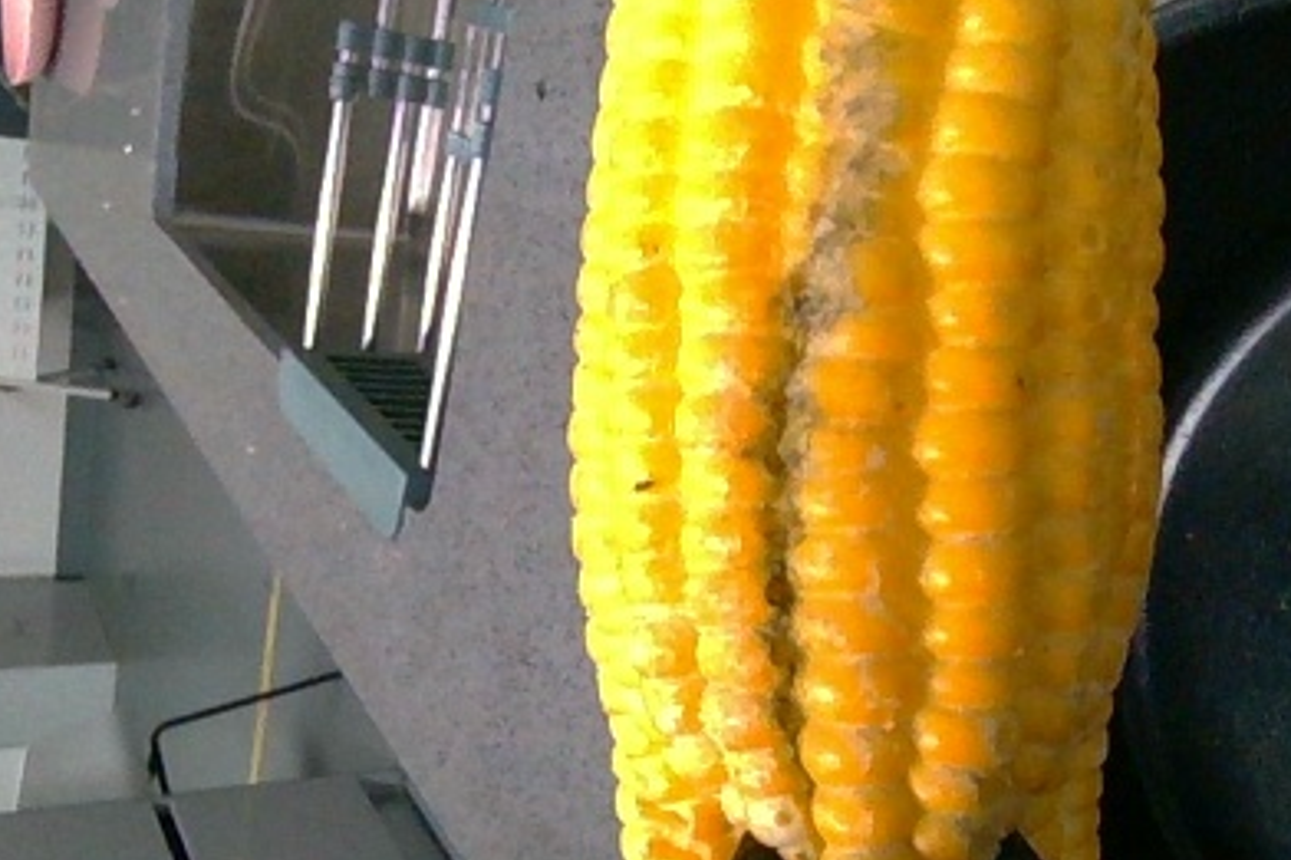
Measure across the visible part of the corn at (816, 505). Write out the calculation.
Physical size ~ 4.2 cm
Opposite edges: (574, 505), (1154, 505)
Apparent size = 1154 - 574 = 580 px
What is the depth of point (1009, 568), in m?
0.085
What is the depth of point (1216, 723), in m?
0.233
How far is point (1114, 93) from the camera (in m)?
0.087
